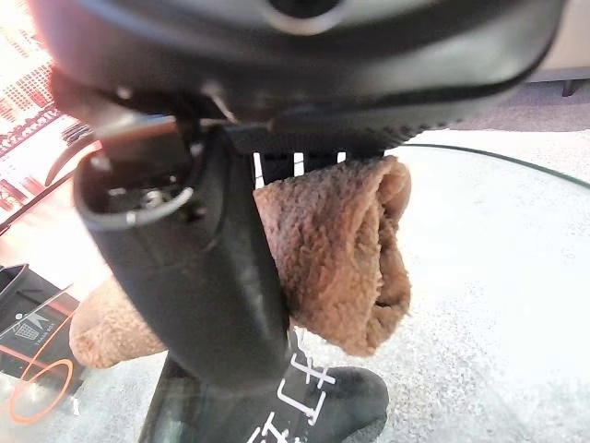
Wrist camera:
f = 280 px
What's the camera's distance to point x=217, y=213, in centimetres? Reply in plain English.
Looking through the camera, point x=217, y=213 is about 6.0 centimetres away.

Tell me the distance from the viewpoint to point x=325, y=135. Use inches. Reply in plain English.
The depth of point x=325, y=135 is 2.5 inches.

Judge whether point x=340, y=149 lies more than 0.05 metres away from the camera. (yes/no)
Yes.

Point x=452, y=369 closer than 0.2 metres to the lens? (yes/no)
No.

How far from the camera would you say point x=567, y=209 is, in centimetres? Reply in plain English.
The camera sees point x=567, y=209 at a depth of 50.0 centimetres.

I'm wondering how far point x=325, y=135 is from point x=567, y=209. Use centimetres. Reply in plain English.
Going straight from point x=567, y=209 to point x=325, y=135 covers 65.2 centimetres.

